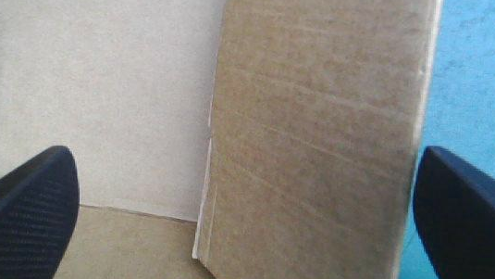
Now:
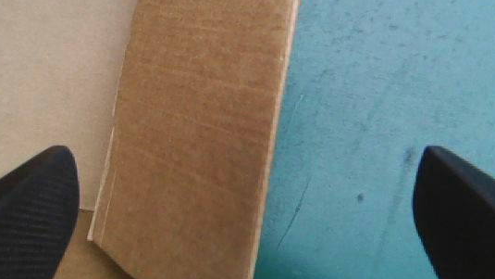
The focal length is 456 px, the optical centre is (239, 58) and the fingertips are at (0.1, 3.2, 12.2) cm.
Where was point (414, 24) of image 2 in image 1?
out of view
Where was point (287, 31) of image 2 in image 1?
[428, 36]
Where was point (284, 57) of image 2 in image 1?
[424, 70]
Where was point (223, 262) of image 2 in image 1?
out of view
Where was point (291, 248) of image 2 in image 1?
[411, 268]
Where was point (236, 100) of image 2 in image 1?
[357, 122]
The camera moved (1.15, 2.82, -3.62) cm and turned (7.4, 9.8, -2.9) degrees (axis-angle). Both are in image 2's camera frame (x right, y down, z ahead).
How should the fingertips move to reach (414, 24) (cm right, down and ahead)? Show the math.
Same point in image 1: out of view, so can't triangulate
Depth by eye: about 27.5 cm
Right of the camera: about 10.4 cm
Down from the camera: about -2.0 cm
Offset = (right, down, depth) - fingertips = (10.4, -2.0, 27.5) - (0.1, 3.2, 12.2) = (10.3, -5.2, 15.3) cm
Between the fingers? no
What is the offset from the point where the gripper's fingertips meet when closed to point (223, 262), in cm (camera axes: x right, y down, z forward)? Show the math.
Same point in image 1: out of view, so can't triangulate
Depth by eye: about 15.2 cm
Right of the camera = (x - centre x) * depth / focal length = (223 - 239) * 15.2 / 456 = -0.5 cm
Down from the camera = (y - centre y) * depth / focal length = (262 - 58) * 15.2 / 456 = 6.8 cm
Offset = (right, down, depth) - fingertips = (-0.5, 6.8, 15.2) - (0.1, 3.2, 12.2) = (-0.6, 3.6, 3.0) cm
Between the fingers? no
